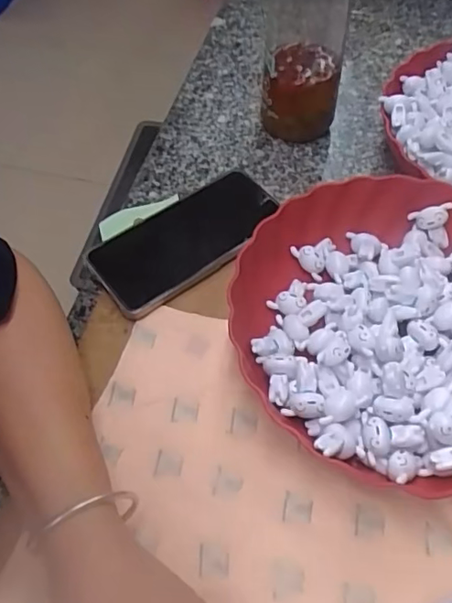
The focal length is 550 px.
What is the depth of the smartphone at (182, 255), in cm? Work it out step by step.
Edge pixels: (106, 290), (267, 192)
Real size parallel to the image plane ≈ 15.7 cm
Size in pixels = √((267 - 106)² + (290 - 192)²) = 188 px
Depth = focal length · real size / size in pixels = 550 · 15.7 / 188 = 45.9 cm
